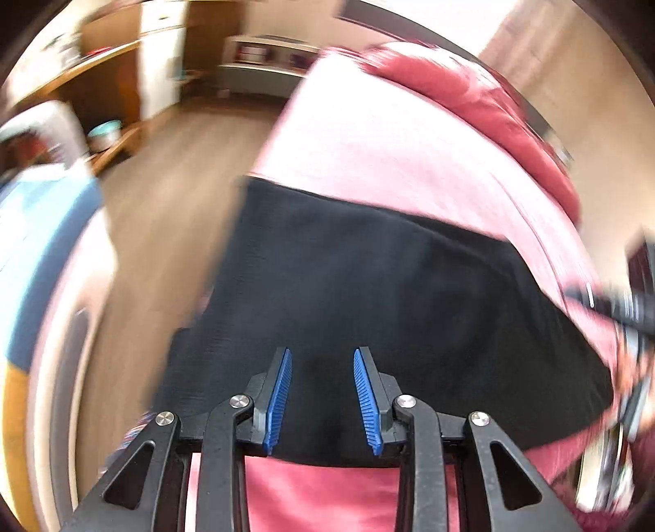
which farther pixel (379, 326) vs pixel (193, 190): Pixel (193, 190)
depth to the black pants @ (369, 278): 0.171 m
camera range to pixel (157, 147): 0.823 m
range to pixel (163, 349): 0.513 m
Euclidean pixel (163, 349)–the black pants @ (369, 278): 0.564 m
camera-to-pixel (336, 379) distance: 0.143 m
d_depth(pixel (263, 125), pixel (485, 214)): 0.778 m
